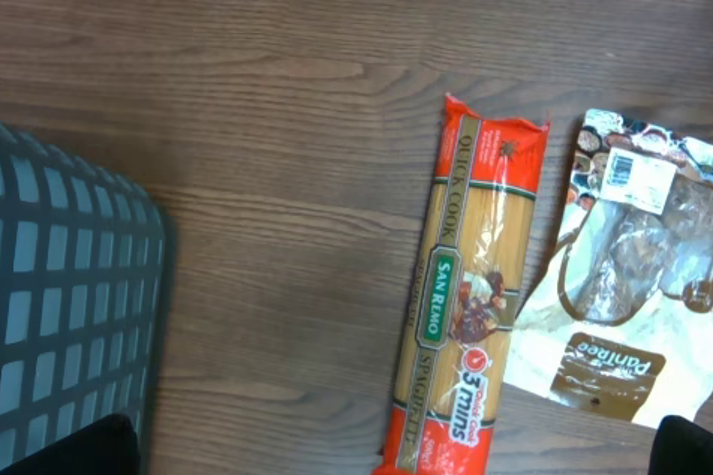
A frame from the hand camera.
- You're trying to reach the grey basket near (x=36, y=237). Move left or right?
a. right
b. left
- b
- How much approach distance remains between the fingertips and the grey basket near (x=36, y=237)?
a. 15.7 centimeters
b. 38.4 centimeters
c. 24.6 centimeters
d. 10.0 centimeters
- a
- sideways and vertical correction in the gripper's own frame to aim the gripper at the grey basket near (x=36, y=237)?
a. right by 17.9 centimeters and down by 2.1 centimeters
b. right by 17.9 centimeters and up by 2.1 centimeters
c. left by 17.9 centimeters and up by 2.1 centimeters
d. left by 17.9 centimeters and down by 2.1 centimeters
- d
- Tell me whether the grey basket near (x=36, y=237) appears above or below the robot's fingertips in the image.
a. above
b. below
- a
